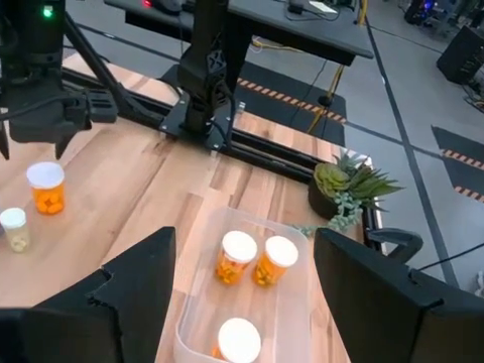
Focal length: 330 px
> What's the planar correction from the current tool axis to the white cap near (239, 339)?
right 11 millimeters and down 213 millimeters
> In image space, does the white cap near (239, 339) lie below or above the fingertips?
below
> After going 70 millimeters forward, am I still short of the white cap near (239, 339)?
yes
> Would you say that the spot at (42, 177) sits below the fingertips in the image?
no
